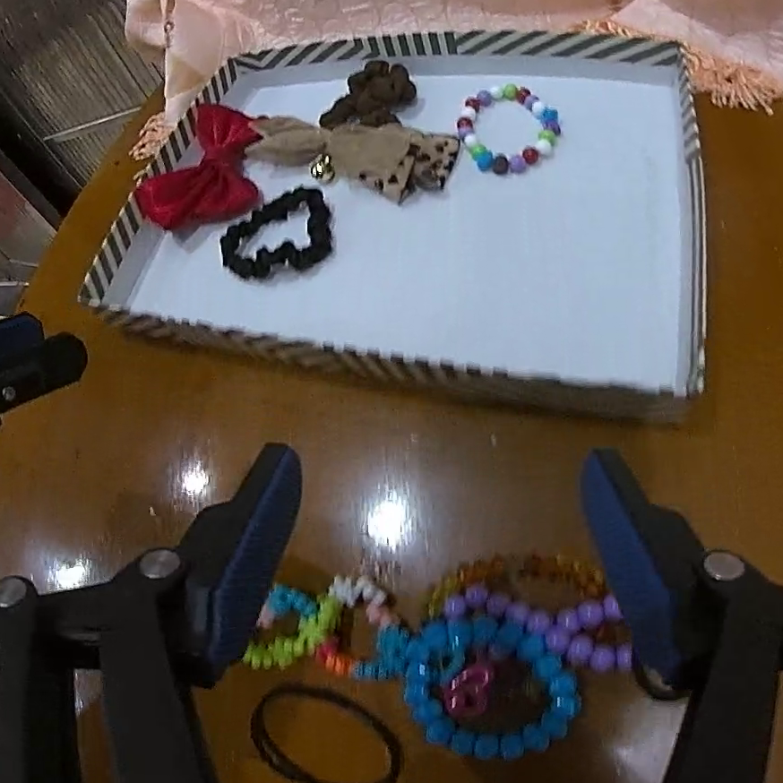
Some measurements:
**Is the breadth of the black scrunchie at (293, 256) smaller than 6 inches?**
Yes

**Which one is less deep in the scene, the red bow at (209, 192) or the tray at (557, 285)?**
The tray, by the look of it.

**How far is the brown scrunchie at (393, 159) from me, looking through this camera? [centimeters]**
Around 28.8 centimeters.

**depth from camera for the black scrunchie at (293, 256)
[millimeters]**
283 millimeters.

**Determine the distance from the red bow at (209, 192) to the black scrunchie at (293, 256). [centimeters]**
The distance is about 9.1 centimeters.

